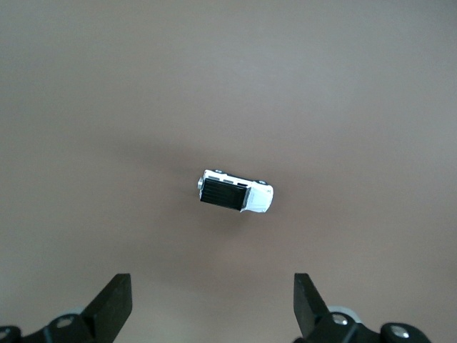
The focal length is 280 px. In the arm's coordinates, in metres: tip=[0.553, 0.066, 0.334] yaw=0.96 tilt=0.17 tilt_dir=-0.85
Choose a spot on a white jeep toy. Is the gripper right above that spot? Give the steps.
White jeep toy: pixel (224, 189)
Where the gripper would land: (232, 160)
Offset right in the picture ≈ -0.012 m
Offset up in the picture ≈ -0.038 m
Picture right, in the arm's axes = (cos(yaw), sin(yaw)) = (cos(0.96), sin(0.96)) = (0.574, 0.819)
Picture up, in the arm's axes = (-sin(yaw), cos(yaw)) = (-0.819, 0.574)
Move = offset right × picture right + offset up × picture up = -0.012 × (0.574, 0.819) + (-0.038) × (-0.819, 0.574) = (0.024, -0.032) m
Goal = tip + move = (0.553, 0.066) + (0.024, -0.032) = (0.577, 0.034) m
Distance to move = √(0.024² + (-0.032)²) = 0.040 m
Lined up (within 0.02 m)? 0.040 ≥ 0.02, so no
